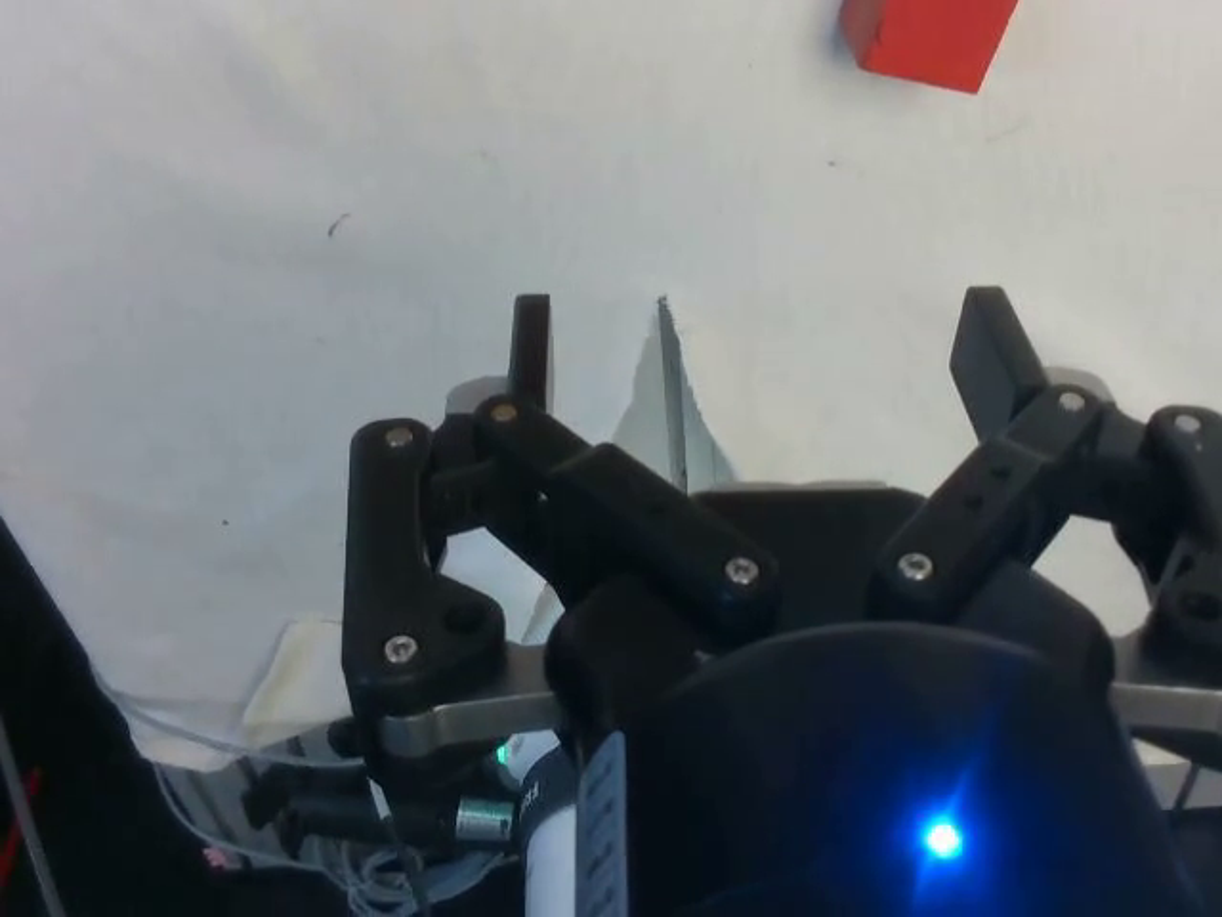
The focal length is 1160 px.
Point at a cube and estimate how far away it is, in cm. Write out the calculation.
Location: (930, 35)
Opposite edges: (844, 47), (999, 47)
Apparent size = 999 - 844 = 155 px
Real size ≈ 5.7 cm
Distance = focal length * real size / apparent size = 1160 * 5.7 / 155 = 42.7 cm
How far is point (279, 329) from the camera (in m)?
0.577
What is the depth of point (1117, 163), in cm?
52.2
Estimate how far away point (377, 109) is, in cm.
50.0
